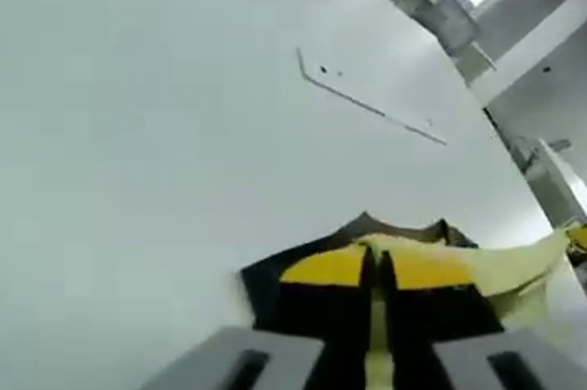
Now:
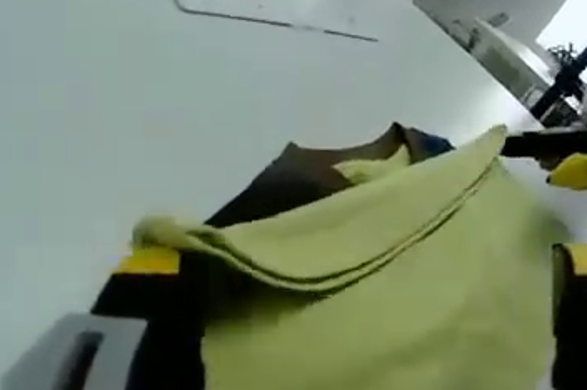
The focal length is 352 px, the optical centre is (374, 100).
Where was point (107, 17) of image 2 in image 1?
[249, 62]
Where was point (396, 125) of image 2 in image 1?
[442, 221]
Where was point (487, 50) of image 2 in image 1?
[541, 173]
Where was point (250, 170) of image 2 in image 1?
[333, 221]
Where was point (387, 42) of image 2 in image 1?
[454, 149]
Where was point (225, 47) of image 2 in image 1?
[332, 119]
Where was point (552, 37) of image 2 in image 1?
out of view
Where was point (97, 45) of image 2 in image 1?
[240, 85]
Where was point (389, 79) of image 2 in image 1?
[447, 182]
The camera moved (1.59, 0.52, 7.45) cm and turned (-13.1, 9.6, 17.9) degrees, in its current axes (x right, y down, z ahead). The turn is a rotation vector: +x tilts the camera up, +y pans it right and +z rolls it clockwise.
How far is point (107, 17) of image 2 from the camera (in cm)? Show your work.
Same point in image 1: (249, 62)
Lens distortion: too large to triangulate
Estimated depth ≈ 19.4 cm
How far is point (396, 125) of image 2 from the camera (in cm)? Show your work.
Same point in image 1: (442, 221)
Lens distortion: too large to triangulate
Estimated depth ≈ 31.1 cm
